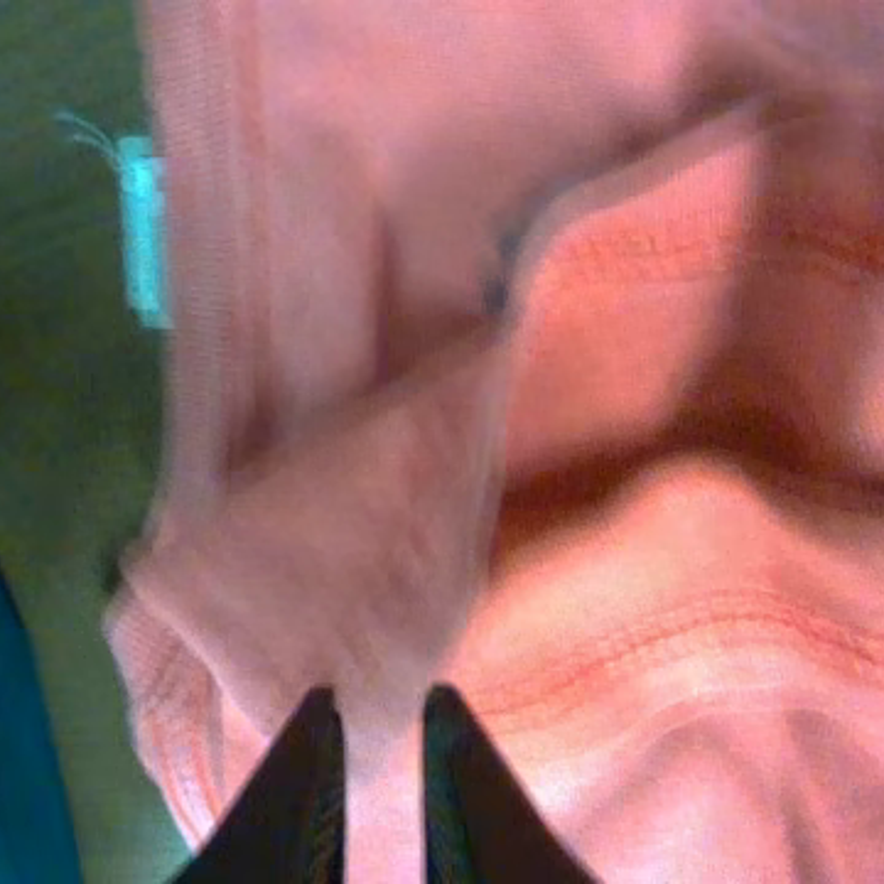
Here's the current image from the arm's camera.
Question: How far is the cloth at pixel (669,354) from the end effector fingertips? No need to be exact.
Answer: 7 cm

